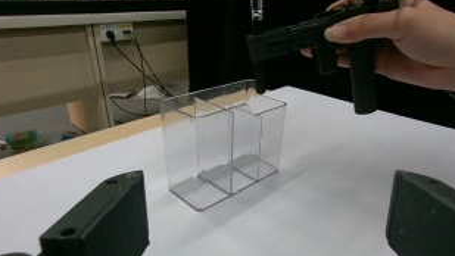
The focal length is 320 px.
Not the length, the width: how wide is the organiser at (226, 140)?
Answer: about 0.134 m
What's the camera depth reading for the organiser at (226, 140)?
Answer: about 0.305 m
